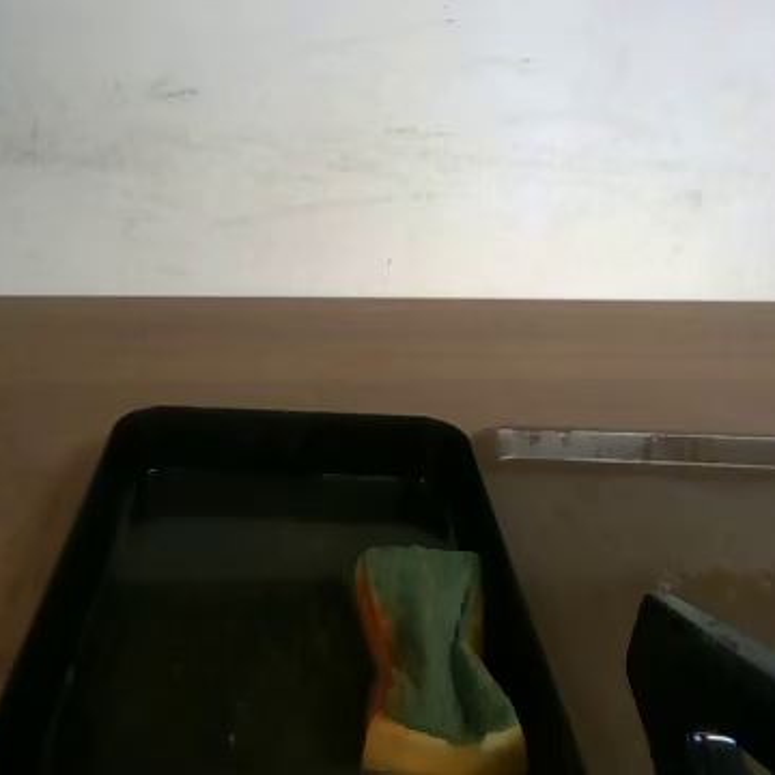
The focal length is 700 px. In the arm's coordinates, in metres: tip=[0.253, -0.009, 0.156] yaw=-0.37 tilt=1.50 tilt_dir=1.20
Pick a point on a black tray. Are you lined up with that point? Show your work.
Black tray: at (194, 670)
Going straight down, the gripper lands: below the picture
Offset right in the picture ≈ -0.033 m
Offset up in the picture ≈ 0.126 m
Picture right, in the arm's axes = (cos(yaw), sin(yaw)) = (cos(-0.37), sin(-0.37)) = (0.932, -0.362)
Picture up, in the arm's axes = (-sin(yaw), cos(yaw)) = (0.362, 0.932)
Move = offset right × picture right + offset up × picture up = -0.033 × (0.932, -0.362) + 0.126 × (0.362, 0.932) = (0.015, 0.129) m
New position = tip + move = (0.253, -0.009) + (0.015, 0.129) = (0.268, 0.120) m
Distance to move = √(0.015² + 0.129²) = 0.130 m
Lined up (within 0.02 m)? 0.130 ≥ 0.02, so no
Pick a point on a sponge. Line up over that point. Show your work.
Sponge: at (444, 730)
Going straight down, the gripper lands: below the picture
Offset right in the picture ≈ 0.059 m
Offset up in the picture ≈ 0.082 m
Picture right, in the arm's axes = (cos(yaw), sin(yaw)) = (cos(-0.37), sin(-0.37)) = (0.932, -0.362)
Picture up, in the arm's axes = (-sin(yaw), cos(yaw)) = (0.362, 0.932)
Move = offset right × picture right + offset up × picture up = 0.059 × (0.932, -0.362) + 0.082 × (0.362, 0.932) = (0.085, 0.055) m
New position = tip + move = (0.253, -0.009) + (0.085, 0.055) = (0.338, 0.046) m
Distance to move = √(0.085² + 0.055²) = 0.101 m
Lined up before moving (within 0.02 m)? 0.101 ≥ 0.02, so no
